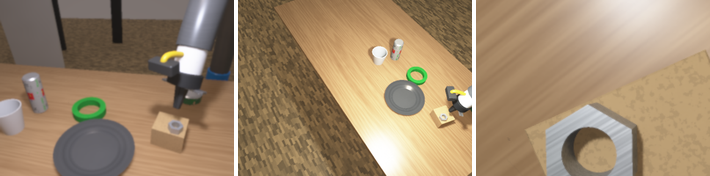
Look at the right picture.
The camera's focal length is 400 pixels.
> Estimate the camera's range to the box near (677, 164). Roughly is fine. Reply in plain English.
From the viewpoint of this photo, the box near (677, 164) is 16 centimetres away.
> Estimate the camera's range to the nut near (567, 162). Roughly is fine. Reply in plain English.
From the viewpoint of this photo, the nut near (567, 162) is 15 centimetres away.
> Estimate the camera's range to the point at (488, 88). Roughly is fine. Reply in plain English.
From the viewpoint of this photo, the point at (488, 88) is 24 centimetres away.
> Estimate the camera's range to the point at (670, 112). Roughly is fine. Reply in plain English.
From the viewpoint of this photo, the point at (670, 112) is 16 centimetres away.
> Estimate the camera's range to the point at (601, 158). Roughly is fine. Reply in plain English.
From the viewpoint of this photo, the point at (601, 158) is 16 centimetres away.
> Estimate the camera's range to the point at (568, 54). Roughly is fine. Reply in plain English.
From the viewpoint of this photo, the point at (568, 54) is 23 centimetres away.
